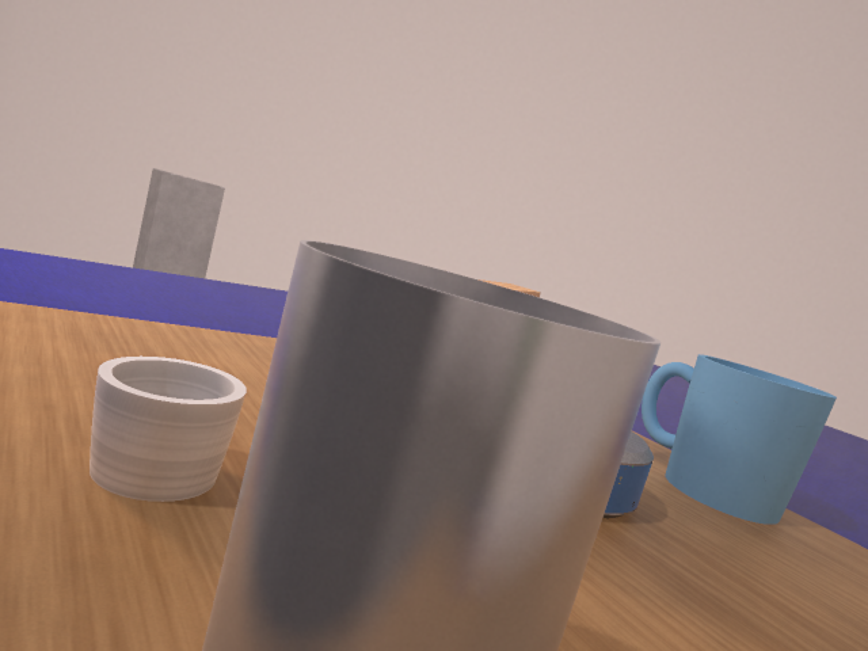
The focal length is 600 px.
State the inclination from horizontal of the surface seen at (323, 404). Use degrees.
90
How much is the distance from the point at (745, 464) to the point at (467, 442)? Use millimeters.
320
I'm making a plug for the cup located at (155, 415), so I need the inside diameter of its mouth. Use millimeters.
41
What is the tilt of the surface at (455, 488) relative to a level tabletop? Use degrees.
90
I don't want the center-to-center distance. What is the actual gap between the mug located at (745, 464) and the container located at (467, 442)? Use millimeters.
250
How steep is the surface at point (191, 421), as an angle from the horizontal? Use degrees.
87
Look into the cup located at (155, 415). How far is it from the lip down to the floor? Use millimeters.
30
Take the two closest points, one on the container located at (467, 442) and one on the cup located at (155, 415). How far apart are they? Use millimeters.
66
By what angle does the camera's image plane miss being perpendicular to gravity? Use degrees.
82
